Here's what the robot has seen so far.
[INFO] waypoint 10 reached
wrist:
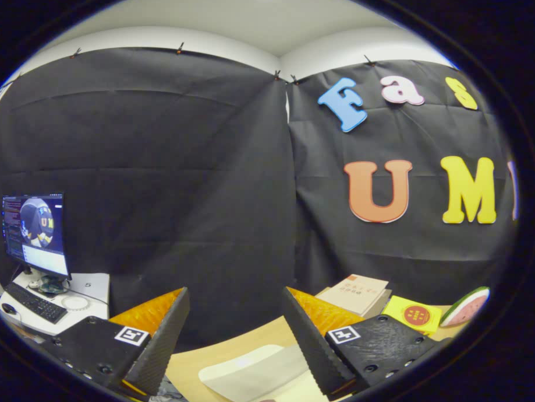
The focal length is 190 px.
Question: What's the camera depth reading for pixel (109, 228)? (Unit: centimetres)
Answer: About 56.2 centimetres.

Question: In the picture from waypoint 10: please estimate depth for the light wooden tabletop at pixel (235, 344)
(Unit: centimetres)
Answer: About 38.5 centimetres.

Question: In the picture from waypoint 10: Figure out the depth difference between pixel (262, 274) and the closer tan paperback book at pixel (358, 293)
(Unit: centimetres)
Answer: About 42.7 centimetres.

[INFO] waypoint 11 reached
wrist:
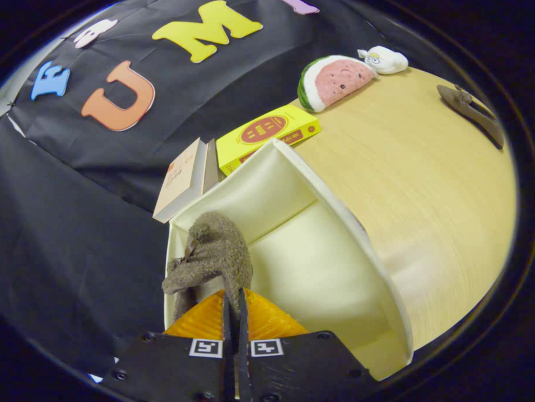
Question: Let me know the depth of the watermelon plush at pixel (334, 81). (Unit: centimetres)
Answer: About 39.0 centimetres.

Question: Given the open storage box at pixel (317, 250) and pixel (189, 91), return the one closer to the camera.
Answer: The open storage box at pixel (317, 250).

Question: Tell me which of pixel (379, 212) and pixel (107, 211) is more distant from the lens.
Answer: Pixel (107, 211).

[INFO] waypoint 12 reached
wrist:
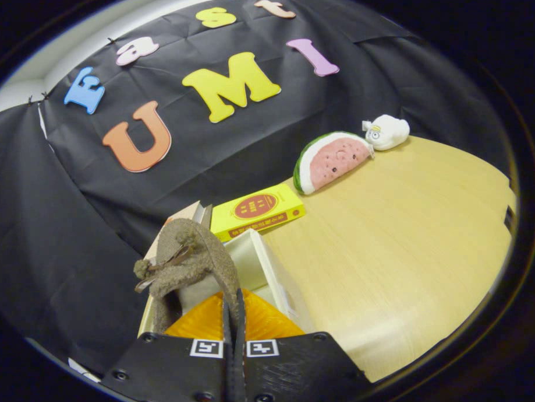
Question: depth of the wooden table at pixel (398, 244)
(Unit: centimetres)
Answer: About 29.5 centimetres.

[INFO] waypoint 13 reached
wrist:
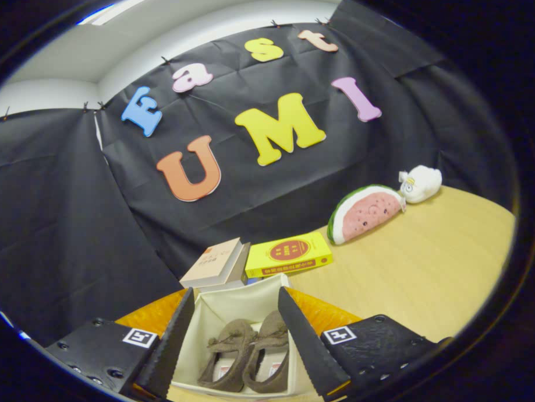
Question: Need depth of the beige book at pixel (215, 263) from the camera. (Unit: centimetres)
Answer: About 58.4 centimetres.

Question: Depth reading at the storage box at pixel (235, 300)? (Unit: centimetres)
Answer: About 33.3 centimetres.

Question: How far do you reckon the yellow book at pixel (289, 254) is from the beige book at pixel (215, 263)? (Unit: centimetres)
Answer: About 25.0 centimetres.

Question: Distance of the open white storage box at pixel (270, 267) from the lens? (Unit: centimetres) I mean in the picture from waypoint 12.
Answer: About 20.4 centimetres.

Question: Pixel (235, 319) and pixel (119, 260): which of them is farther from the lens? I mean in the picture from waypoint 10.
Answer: Pixel (235, 319).

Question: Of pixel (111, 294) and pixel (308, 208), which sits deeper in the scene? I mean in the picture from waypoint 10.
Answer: Pixel (308, 208).

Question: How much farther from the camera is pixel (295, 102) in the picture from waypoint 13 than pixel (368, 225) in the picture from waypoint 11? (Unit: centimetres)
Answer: 52.0 centimetres.

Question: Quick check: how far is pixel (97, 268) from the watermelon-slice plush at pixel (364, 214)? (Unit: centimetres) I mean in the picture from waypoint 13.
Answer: About 116.8 centimetres.

